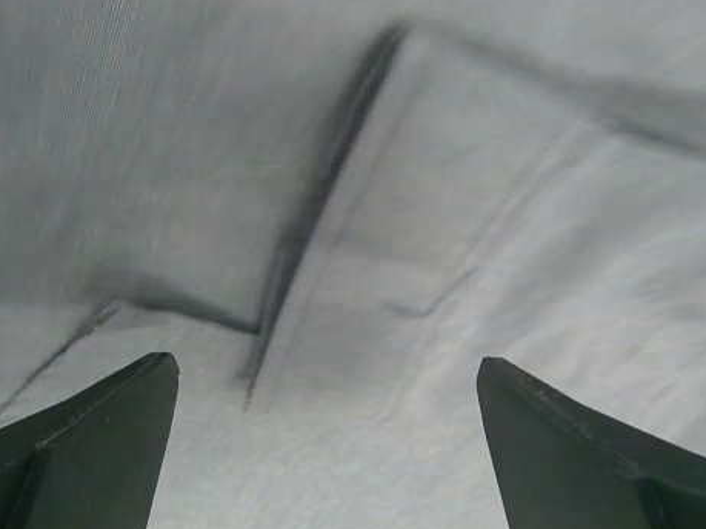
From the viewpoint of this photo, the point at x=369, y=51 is 14.4 cm away.
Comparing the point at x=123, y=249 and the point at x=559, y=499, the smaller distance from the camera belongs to the point at x=559, y=499.
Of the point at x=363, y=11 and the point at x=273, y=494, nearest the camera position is the point at x=363, y=11.
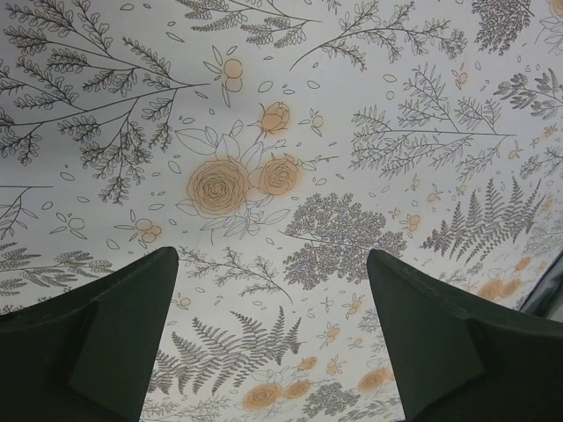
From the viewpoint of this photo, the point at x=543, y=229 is 38.8 cm away.
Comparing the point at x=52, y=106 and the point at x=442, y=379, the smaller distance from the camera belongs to the point at x=442, y=379.
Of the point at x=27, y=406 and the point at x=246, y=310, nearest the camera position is the point at x=27, y=406.
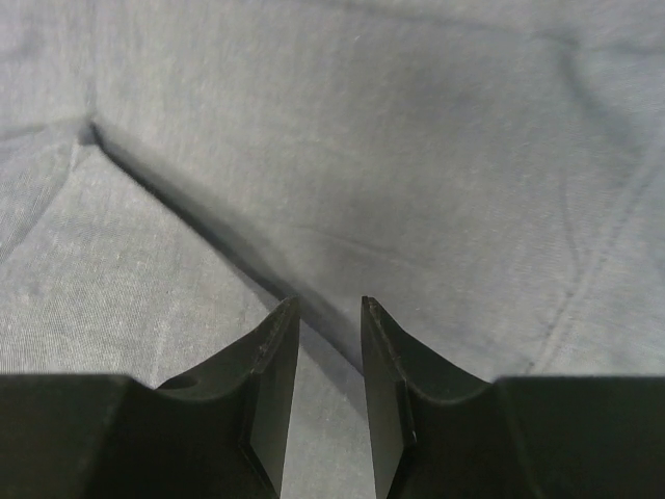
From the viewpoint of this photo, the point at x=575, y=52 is 12.7 cm away.
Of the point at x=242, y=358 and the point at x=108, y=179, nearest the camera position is the point at x=242, y=358.
